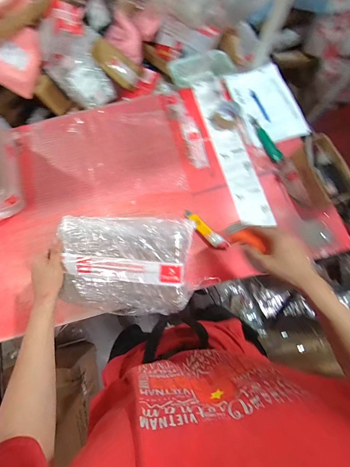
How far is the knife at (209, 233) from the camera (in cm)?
74.8
